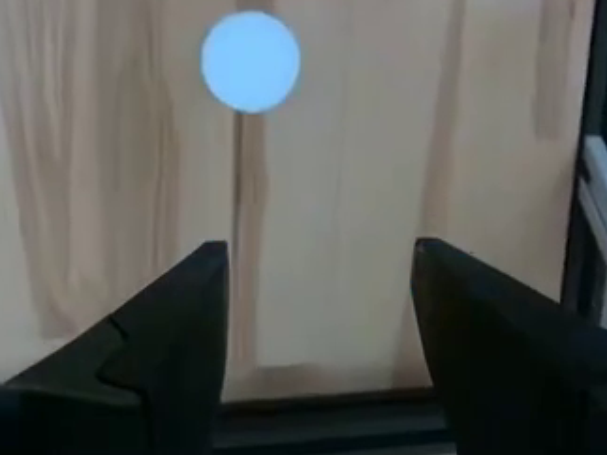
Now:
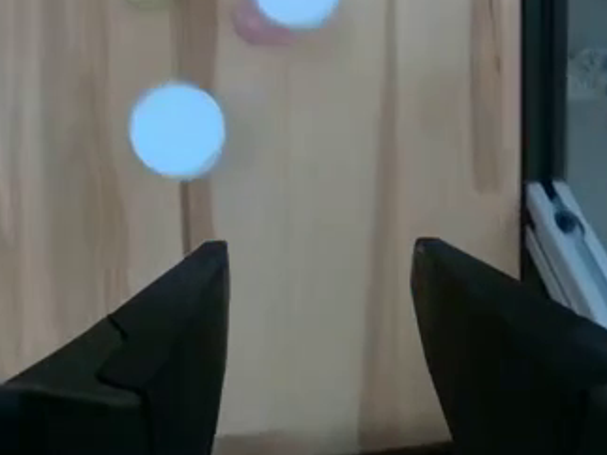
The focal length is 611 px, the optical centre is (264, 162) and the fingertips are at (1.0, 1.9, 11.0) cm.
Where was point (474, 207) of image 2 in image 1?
[531, 157]
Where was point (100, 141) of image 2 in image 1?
[154, 65]
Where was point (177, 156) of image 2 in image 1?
[250, 92]
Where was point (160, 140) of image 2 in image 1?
[232, 73]
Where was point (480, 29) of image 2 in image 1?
out of view
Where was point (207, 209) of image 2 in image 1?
[260, 144]
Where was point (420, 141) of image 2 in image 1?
[482, 87]
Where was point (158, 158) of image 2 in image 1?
[230, 94]
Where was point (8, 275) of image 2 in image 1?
[57, 200]
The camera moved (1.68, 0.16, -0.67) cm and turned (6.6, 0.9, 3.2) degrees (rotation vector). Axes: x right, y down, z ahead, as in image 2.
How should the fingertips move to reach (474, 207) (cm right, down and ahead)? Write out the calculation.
In image 1: (531, 157)
Lens distortion: small
With the camera's turn undone = (531, 157) rotated by (-6.6, -0.9, -3.2) degrees = (522, 213)
Parallax in x = 522 - 474 = 48 px
Pixels from centre = 522 - 264 = 258 px
Depth = (focal length * move right - pixels from centre * move ahead) / parallax = (611 * 1.68 - 258 * (-0.67)) / 48 = (1026.48 - (-172.86)) / 48 = 1199.34 / 48 = 25.0 cm
Right of the camera = (x - centre x) * depth / focal length = (474 - 264) * 25.0 / 611 = 8.6 cm
Down from the camera = (y - centre y) * depth / focal length = (207 - 162) * 25.0 / 611 = 1.8 cm
From the fingertips = (right, down, depth) - fingertips = (8.6, 1.8, 25.0) - (1.0, 1.9, 11.0) = (7.6, -0.1, 14.0) cm
Between the fingers? no
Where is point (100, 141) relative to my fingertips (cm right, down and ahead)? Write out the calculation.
In image 1: (154, 65)
Lens distortion: small
With the camera's turn undone = (154, 65) rotated by (-6.6, -0.9, -3.2) degrees = (142, 142)
Parallax in x = 142 - 100 = 42 px
Pixels from centre = 142 - 264 = -122 px
Depth = (focal length * move right - pixels from centre * move ahead) / parallax = (611 * 1.68 - (-122) * (-0.67)) / 42 = (1026.48 - 81.74) / 42 = 944.74 / 42 = 22.5 cm
Right of the camera = (x - centre x) * depth / focal length = (100 - 264) * 22.5 / 611 = -6.0 cm
Down from the camera = (y - centre y) * depth / focal length = (141 - 162) * 22.5 / 611 = -0.8 cm
From the fingertips = (right, down, depth) - fingertips = (-6.0, -0.8, 22.5) - (1.0, 1.9, 11.0) = (-7.0, -2.7, 11.5) cm
Between the fingers? no
